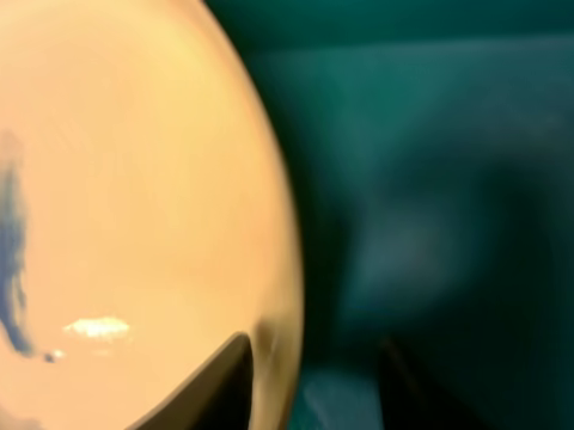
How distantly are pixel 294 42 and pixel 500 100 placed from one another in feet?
0.165

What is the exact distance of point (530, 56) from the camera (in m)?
0.077

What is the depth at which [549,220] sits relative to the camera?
7.6cm

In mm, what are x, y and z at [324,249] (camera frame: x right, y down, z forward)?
(9, 8, 95)

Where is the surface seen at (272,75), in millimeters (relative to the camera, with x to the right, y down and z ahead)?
(-4, -36, 100)

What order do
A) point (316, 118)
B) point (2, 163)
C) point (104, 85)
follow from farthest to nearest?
point (2, 163) → point (104, 85) → point (316, 118)

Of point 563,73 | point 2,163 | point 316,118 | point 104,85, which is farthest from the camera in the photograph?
point 2,163

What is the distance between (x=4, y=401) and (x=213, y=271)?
106 mm

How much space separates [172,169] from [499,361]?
0.095 meters

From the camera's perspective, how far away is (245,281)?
0.332 feet

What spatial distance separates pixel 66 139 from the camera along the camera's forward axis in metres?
0.126

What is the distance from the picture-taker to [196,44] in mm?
103

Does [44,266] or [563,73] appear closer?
[563,73]

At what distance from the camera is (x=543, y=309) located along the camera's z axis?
0.256ft

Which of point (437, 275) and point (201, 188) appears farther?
point (201, 188)

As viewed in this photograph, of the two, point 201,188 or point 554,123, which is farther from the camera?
point 201,188

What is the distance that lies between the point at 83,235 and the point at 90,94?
0.044 metres

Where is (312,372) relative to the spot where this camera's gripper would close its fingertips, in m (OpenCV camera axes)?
(0.000, 0.006, 0.004)

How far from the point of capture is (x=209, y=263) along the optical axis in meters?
0.106

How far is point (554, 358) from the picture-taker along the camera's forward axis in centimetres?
7.8

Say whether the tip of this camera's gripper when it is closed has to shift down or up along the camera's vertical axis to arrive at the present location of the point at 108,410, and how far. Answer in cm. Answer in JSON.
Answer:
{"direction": "down", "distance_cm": 2.8}

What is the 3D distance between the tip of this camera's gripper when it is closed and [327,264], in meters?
0.023

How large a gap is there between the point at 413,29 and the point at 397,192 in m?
0.037

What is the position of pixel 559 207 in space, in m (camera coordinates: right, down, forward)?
(0.056, -0.002, 0.076)

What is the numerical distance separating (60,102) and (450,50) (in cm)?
11.4

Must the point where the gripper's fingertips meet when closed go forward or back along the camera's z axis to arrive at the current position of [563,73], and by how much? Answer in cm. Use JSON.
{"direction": "back", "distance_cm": 2.1}

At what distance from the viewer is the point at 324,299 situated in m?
0.096
